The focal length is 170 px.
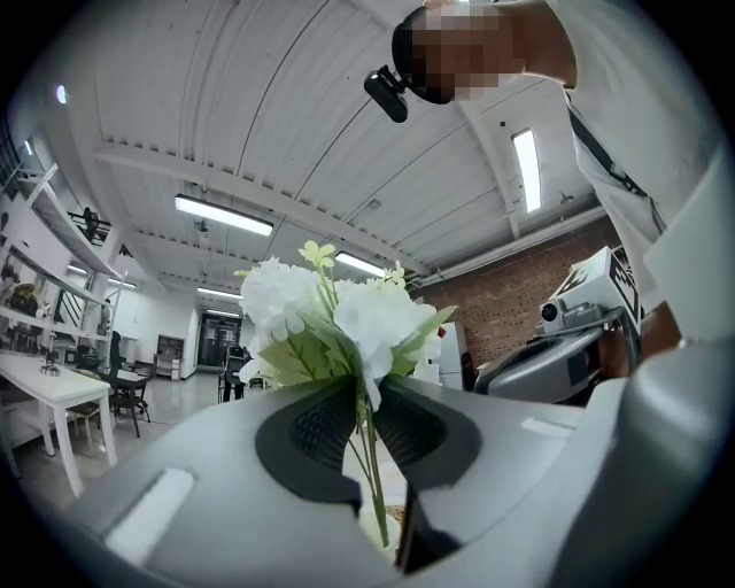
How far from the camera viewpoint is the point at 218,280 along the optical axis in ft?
13.066

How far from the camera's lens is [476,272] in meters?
3.269

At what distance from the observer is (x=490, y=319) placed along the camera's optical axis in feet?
9.578

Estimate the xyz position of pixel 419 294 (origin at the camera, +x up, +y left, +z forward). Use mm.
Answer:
(-53, -1322, 4224)

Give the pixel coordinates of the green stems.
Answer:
[371,459]

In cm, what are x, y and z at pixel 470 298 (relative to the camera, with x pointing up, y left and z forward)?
(-11.6, -214.4, 329.1)

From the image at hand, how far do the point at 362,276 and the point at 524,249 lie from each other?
11.671 ft

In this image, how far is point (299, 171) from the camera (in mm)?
1620

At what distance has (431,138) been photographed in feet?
4.355

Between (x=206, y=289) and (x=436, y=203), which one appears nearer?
(x=436, y=203)

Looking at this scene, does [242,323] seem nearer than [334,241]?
No

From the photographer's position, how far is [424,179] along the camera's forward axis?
181.4cm

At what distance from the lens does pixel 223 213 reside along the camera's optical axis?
5.023 ft

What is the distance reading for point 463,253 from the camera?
336.6 cm

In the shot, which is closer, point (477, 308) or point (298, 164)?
point (298, 164)

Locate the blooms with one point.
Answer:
(373, 319)

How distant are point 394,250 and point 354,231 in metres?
0.958

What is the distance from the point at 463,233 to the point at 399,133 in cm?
208.8

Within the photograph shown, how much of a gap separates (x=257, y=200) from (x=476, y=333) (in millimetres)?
4154
